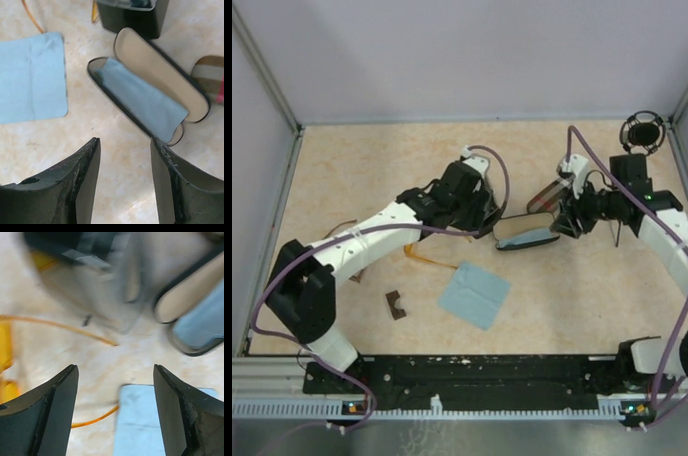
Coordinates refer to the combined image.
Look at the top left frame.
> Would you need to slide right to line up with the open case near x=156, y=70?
Yes.
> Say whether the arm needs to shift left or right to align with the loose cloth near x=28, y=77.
Left.
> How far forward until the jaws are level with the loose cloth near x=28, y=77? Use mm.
Approx. 180 mm.
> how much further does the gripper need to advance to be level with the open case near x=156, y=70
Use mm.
Approx. 144 mm.
